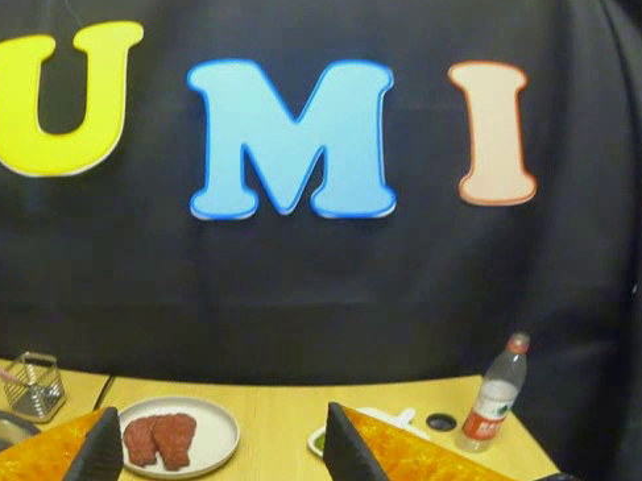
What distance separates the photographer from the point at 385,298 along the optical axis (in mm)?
793

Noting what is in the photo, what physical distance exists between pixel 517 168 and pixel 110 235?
2.550 feet

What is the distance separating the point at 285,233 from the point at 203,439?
0.415 meters

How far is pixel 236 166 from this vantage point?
69.3 centimetres

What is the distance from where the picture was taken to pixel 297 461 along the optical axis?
0.550 m

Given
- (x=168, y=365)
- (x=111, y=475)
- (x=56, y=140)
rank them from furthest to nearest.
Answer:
(x=168, y=365) > (x=56, y=140) > (x=111, y=475)

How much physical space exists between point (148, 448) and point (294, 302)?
0.390m

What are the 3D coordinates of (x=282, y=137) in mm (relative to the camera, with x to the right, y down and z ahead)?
(-59, -195, 691)

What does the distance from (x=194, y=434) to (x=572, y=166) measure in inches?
34.48

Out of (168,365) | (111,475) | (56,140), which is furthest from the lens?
(168,365)

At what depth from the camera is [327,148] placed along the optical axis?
0.706 m

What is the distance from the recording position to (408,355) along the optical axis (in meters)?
0.829

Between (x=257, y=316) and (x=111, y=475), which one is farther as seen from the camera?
(x=257, y=316)

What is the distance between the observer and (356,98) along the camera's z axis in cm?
68.9

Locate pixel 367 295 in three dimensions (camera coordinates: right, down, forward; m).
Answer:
(0.089, 0.116, 0.788)

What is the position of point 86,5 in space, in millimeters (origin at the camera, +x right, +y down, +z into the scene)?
(-396, -495, 573)

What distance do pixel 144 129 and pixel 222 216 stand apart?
0.724ft

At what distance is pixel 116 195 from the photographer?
0.679 m

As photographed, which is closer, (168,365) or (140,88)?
(140,88)

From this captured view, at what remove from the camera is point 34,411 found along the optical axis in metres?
0.533

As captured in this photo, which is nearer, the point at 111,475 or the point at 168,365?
the point at 111,475

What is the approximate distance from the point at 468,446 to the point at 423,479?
0.608m

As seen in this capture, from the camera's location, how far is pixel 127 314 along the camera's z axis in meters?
0.739
